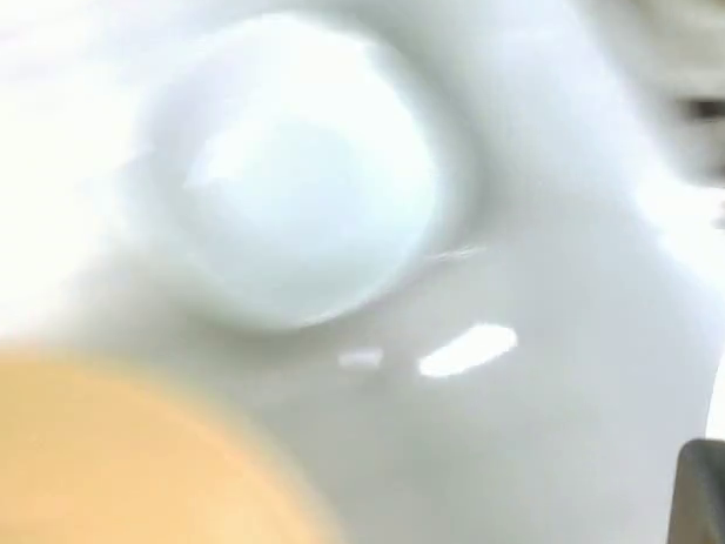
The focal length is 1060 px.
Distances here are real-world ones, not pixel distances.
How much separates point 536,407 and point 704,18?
16.4 cm

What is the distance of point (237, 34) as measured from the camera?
0.43 m

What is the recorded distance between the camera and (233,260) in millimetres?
416

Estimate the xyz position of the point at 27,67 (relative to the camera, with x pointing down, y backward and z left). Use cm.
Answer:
(-9.0, -46.7, 14.7)

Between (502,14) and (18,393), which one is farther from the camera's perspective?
(502,14)

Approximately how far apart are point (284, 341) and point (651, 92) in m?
0.17

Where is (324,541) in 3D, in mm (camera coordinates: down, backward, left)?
(83, -328, 12)

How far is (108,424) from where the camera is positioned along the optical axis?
346mm

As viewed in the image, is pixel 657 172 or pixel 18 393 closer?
pixel 18 393

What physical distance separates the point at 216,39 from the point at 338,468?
0.18 m

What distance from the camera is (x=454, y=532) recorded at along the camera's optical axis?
41.5 cm

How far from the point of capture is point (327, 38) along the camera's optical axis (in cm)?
43.7

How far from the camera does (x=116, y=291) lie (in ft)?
1.45

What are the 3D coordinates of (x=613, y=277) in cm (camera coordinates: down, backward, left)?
(0.2, -44.3, -10.5)

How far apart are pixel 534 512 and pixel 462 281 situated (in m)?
0.10

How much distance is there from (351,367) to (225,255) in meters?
0.07

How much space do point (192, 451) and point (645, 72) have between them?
218mm

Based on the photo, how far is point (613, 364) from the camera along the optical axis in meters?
0.43

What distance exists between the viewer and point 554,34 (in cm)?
46.7

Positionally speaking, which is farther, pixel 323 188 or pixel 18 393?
pixel 323 188

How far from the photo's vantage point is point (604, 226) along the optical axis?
448 mm
